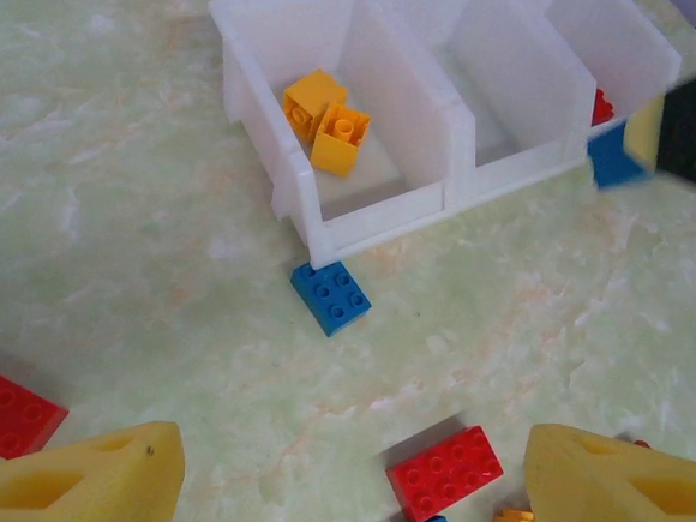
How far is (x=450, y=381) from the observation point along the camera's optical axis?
1.053 ft

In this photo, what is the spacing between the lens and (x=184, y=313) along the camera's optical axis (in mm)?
300

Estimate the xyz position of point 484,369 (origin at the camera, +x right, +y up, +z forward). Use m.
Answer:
(0.096, -0.076, 0.330)

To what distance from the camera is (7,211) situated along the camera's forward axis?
0.301 meters

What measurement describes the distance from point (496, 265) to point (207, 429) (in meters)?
0.239

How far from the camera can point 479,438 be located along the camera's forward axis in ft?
0.943

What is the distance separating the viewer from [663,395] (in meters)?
0.353

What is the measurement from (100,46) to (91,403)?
0.902 ft

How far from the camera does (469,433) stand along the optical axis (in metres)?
0.289

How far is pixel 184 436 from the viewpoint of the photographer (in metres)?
0.271

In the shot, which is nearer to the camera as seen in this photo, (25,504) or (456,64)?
(25,504)

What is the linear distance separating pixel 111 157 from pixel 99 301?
0.353 feet

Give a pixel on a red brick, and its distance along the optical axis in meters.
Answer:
[447,472], 0.277 meters

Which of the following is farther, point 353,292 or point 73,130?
point 73,130

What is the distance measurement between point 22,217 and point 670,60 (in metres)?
0.517

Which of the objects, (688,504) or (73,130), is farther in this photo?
(73,130)

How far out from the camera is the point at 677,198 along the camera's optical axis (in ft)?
1.462

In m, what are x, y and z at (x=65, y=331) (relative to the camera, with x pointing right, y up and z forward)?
(-0.169, -0.043, 0.280)
